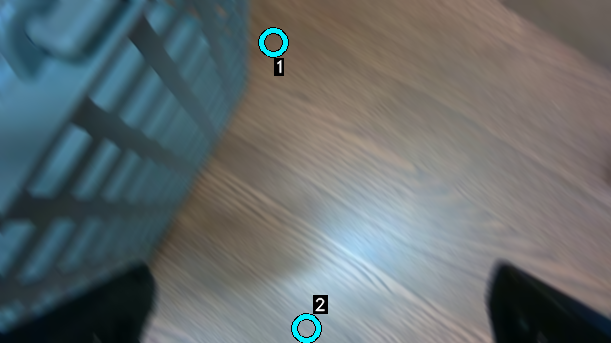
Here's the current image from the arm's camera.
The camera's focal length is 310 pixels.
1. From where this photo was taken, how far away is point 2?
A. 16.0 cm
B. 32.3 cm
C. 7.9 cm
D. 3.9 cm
B.
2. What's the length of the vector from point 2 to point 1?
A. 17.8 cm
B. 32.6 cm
B.
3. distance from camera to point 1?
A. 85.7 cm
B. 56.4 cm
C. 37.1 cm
C.
